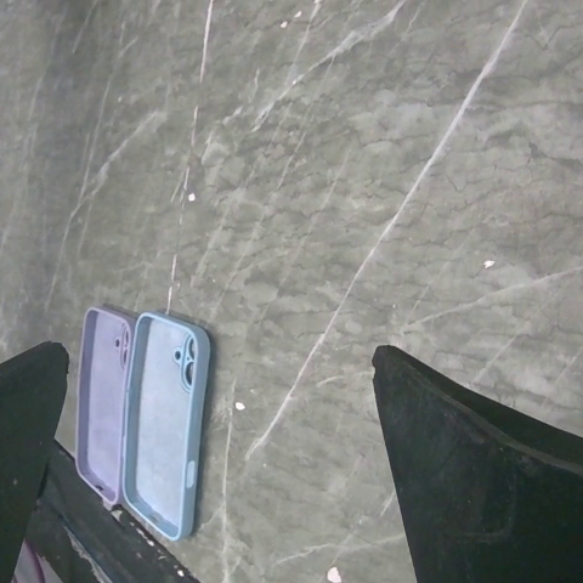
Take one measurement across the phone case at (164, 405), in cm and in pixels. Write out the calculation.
Physical size ~ 15.3 cm
Opposite edges: (153, 527), (173, 319)
Size in pixels = sqrt((173 - 153)**2 + (527 - 319)**2) = 209 px
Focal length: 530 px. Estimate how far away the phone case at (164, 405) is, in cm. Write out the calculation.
Distance = focal length * physical size / size in pixels = 530 * 15.3 / 209 = 38.8 cm
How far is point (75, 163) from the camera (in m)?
0.477
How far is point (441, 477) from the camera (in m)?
0.098
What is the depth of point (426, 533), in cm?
10.6
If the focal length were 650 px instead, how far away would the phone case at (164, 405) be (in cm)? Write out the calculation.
Distance = focal length * physical size / size in pixels = 650 * 15.3 / 209 = 47.6 cm
